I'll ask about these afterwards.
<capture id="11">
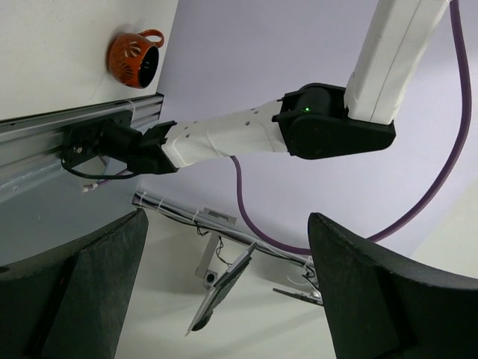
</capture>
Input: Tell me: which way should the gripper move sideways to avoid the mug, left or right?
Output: right
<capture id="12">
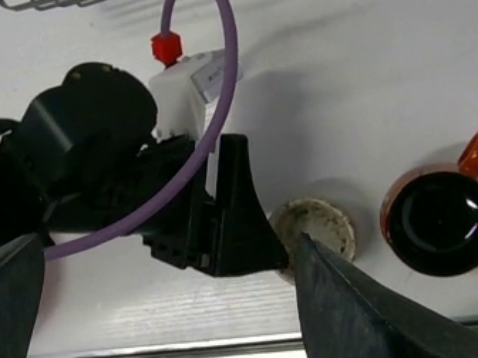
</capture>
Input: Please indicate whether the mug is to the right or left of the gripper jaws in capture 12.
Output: right
